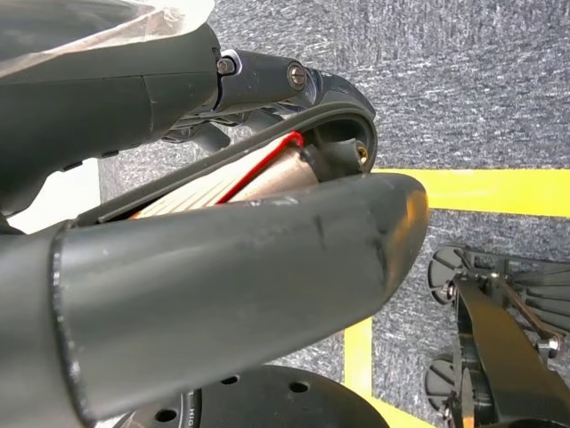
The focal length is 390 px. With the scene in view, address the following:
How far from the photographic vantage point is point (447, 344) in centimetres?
76.2

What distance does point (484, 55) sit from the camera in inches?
25.64

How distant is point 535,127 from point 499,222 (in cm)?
16.0

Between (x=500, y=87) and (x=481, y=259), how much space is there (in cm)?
28.8

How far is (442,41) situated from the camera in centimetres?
69.1

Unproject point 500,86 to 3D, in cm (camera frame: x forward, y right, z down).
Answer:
(64.1, 35.3, -20.8)

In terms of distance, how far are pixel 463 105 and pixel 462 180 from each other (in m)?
0.130

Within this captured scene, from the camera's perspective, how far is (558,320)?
601 millimetres

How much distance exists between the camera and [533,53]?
24.01 inches

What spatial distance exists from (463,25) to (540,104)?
18.7cm

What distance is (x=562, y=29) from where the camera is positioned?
0.585 meters

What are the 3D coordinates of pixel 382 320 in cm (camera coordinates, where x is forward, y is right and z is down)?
(84.3, 21.1, 23.2)

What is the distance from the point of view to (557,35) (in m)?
0.588

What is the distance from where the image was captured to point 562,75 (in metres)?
0.589

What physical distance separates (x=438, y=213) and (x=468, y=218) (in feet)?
0.169

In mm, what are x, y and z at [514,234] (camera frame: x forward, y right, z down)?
(642, 376, 35)

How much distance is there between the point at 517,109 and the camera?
2.065 feet

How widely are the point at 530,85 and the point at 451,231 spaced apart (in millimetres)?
264
